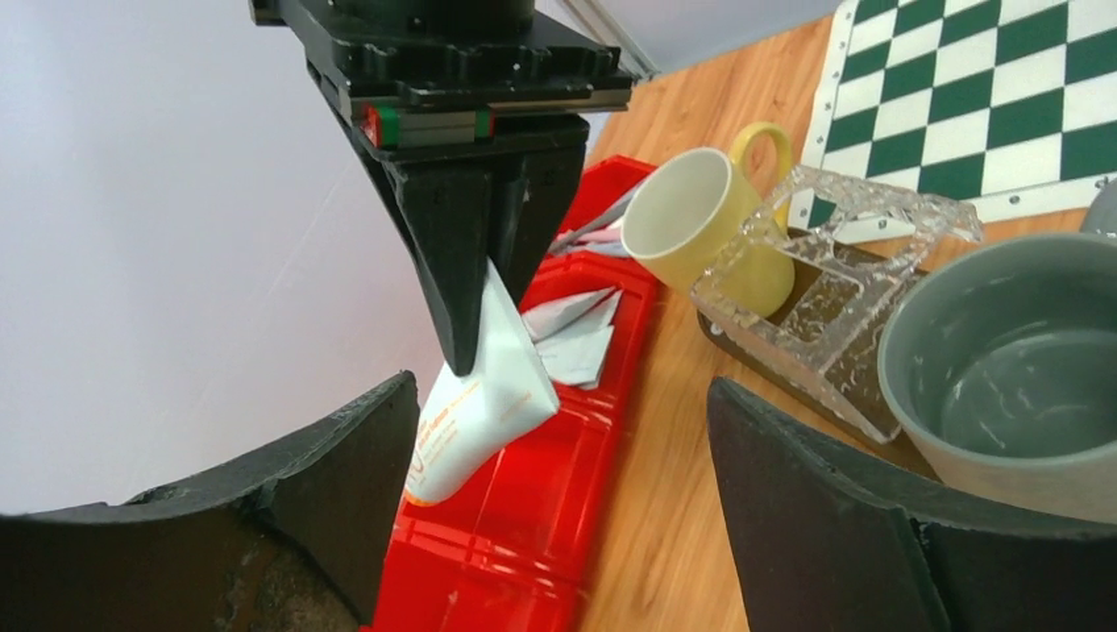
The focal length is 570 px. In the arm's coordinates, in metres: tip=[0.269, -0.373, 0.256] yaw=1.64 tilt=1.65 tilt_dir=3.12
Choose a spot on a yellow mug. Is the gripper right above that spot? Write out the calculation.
Yellow mug: pixel (692, 204)
Where the gripper would land: (911, 612)
Offset right in the picture ≈ -0.004 m
Offset up in the picture ≈ 0.232 m
Picture right, in the arm's axes = (cos(yaw), sin(yaw)) = (cos(1.64), sin(1.64)) = (-0.069, 0.998)
Picture up, in the arm's axes = (-sin(yaw), cos(yaw)) = (-0.998, -0.069)
Move = offset right * picture right + offset up * picture up = -0.004 * (-0.069, 0.998) + 0.232 * (-0.998, -0.069) = (-0.231, -0.020) m
Target = tip + move = (0.269, -0.373) + (-0.231, -0.020) = (0.038, -0.393) m
Distance to move = sqrt((-0.231)^2 + (-0.020)^2) = 0.232 m
Lined up (within 0.02 m)? 0.232 >= 0.02, so no
